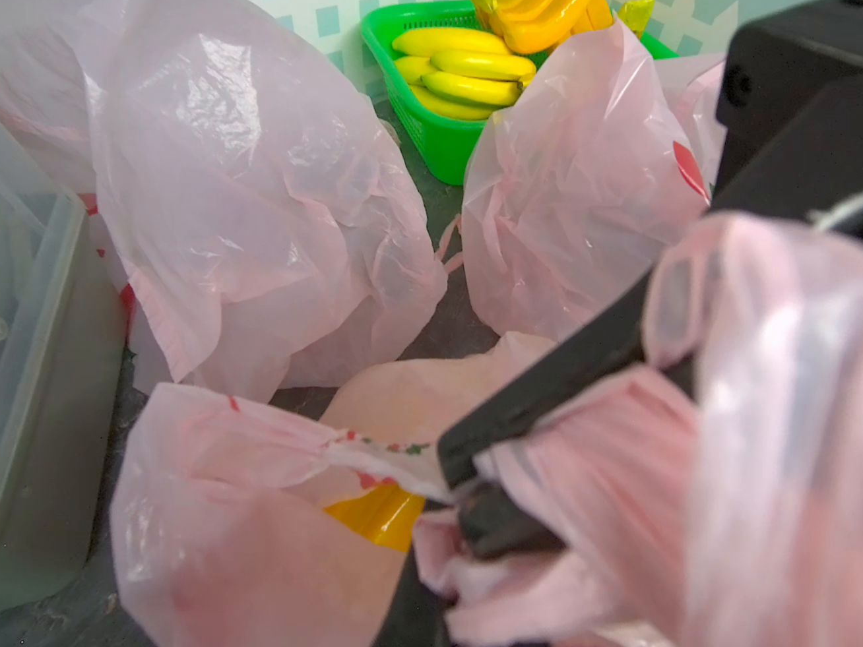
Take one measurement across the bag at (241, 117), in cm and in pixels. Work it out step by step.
Real size: about 14.8 cm
Opposite edges: (104, 220), (323, 57)
Apparent size = sqrt((323 - 104)^2 + (220 - 57)^2) = 273 px
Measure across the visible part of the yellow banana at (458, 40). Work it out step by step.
Real size: about 13.8 cm
Opposite edges: (392, 43), (499, 39)
Apparent size = sqrt((499 - 392)^2 + (43 - 39)^2) = 107 px
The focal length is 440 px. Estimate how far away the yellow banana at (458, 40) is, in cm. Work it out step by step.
Distance = focal length * real size / apparent size = 440 * 13.8 / 107 = 56.7 cm
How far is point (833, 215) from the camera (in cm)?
5.5
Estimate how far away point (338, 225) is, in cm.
27.4
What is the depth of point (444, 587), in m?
0.07
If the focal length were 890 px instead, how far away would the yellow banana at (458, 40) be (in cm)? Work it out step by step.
Distance = focal length * real size / apparent size = 890 * 13.8 / 107 = 114.8 cm
